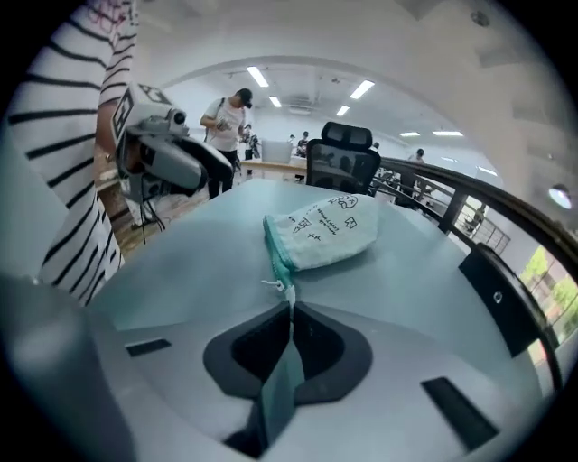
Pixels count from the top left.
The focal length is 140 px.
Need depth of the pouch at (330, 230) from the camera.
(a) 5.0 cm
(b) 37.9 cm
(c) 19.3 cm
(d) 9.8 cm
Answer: (c) 19.3 cm
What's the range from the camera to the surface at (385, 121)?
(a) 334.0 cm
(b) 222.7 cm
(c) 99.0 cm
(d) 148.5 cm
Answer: (a) 334.0 cm
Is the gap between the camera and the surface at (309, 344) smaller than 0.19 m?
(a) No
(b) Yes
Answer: (b) Yes
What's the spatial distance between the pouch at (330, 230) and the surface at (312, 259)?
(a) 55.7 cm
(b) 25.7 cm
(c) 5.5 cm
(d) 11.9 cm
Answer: (c) 5.5 cm
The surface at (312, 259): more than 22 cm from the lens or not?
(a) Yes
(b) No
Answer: (b) No
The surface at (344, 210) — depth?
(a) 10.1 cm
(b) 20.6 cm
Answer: (b) 20.6 cm
